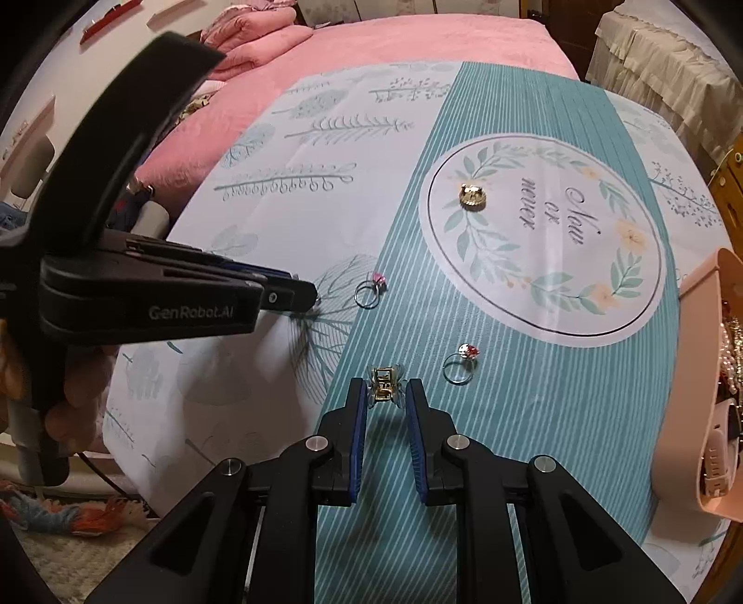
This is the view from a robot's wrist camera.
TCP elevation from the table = 2.2 centimeters.
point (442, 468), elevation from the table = 6.8 centimeters.
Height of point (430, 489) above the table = 7.4 centimeters.
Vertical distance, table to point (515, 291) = 0.0 centimeters.
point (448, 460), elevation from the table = 6.6 centimeters.
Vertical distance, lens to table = 15.3 centimeters.
